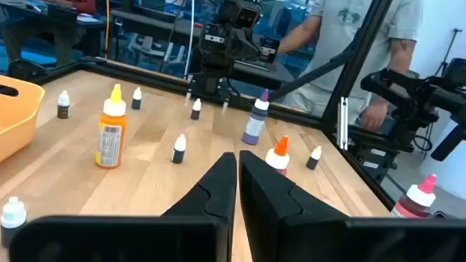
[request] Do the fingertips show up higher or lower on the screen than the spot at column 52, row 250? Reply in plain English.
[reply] In the photo, the fingertips appear higher than the spot at column 52, row 250.
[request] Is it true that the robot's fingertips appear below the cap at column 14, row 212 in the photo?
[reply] No.
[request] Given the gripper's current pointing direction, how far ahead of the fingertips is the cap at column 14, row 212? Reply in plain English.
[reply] Depth-wise, along the approach, the cap at column 14, row 212 lies in front of the fingers by 9.0 centimetres.
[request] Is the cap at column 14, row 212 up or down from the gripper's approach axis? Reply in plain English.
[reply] For pointing at the cap at column 14, row 212, the required vertical shift in the tool frame is down.
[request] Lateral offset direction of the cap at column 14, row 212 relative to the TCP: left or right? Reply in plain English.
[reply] From the hand's current position, the cap at column 14, row 212 is to the left.
